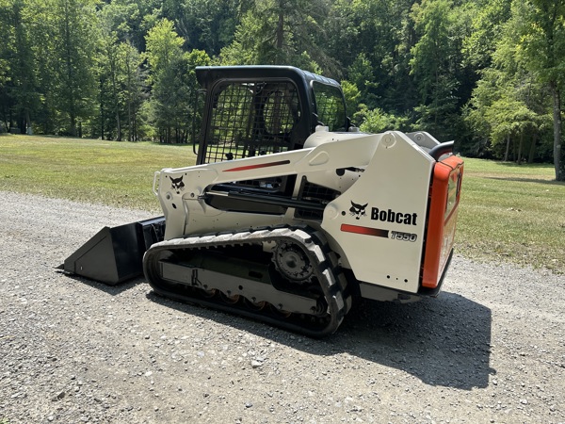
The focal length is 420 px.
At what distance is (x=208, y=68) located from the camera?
4.90 meters

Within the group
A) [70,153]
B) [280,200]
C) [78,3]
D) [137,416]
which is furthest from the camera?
[78,3]

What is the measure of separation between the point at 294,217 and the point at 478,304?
2.65 meters

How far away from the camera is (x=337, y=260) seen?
4.13 meters

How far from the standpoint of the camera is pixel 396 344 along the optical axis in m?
4.03

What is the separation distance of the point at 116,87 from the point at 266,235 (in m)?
67.2

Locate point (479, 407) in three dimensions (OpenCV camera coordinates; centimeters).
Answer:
(147, 145, 310)

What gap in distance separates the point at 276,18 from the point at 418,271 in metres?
32.5

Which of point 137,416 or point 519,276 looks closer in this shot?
point 137,416

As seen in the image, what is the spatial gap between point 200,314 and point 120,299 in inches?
40.7

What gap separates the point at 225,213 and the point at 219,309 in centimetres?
107

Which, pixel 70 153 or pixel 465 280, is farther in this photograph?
pixel 70 153

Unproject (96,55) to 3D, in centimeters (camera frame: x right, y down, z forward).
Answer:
(-2677, -2257, 6003)

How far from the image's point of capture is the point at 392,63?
247 feet

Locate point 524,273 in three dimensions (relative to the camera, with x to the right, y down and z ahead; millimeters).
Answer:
(3731, 949, 6418)

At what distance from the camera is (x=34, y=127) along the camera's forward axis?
189 ft

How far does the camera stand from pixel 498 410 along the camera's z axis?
3.08 metres

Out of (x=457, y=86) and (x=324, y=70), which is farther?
(x=457, y=86)

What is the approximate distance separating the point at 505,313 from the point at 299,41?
31.7 m

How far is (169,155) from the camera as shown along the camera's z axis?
101 feet

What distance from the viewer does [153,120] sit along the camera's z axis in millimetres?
60469

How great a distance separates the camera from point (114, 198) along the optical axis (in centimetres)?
1143

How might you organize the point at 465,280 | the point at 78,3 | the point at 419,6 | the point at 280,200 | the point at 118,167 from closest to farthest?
the point at 280,200
the point at 465,280
the point at 118,167
the point at 78,3
the point at 419,6
